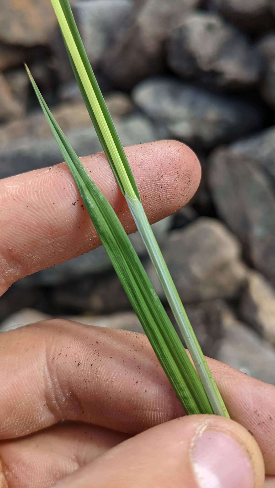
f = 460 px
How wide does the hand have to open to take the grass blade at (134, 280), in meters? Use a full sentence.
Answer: The grass blade at (134, 280) is roughly 0.006 m across.
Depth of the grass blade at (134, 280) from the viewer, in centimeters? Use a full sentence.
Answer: Measured from the camera, the grass blade at (134, 280) is 11.0 cm away.
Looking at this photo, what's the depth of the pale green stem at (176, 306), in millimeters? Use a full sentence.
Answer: The estimated depth of the pale green stem at (176, 306) from the camera is 110 mm.
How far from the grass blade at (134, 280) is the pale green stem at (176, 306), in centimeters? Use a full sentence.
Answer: The estimated distance from the grass blade at (134, 280) to the pale green stem at (176, 306) is 1.2 cm.
